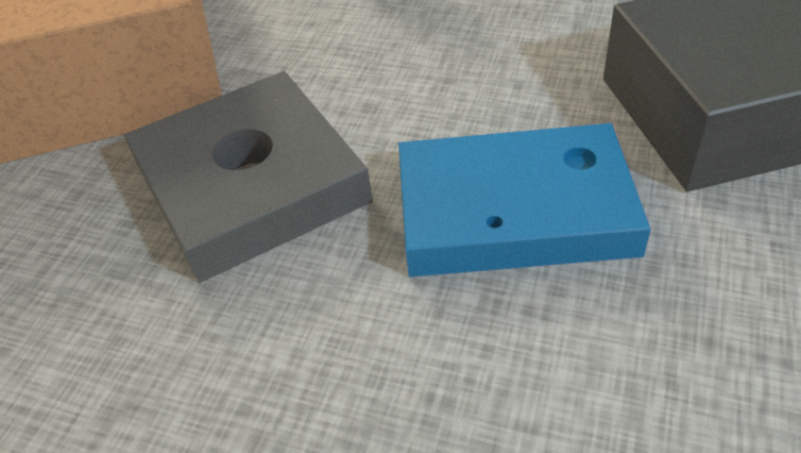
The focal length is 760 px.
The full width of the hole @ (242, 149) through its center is 2.2 cm.
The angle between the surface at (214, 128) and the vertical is 90 degrees.
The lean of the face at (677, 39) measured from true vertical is 90 degrees.
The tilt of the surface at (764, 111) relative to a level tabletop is 90 degrees.
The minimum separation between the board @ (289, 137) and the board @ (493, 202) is 1.1 cm.
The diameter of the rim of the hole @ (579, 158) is 1.1 cm.
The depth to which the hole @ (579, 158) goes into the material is 0.4 cm.
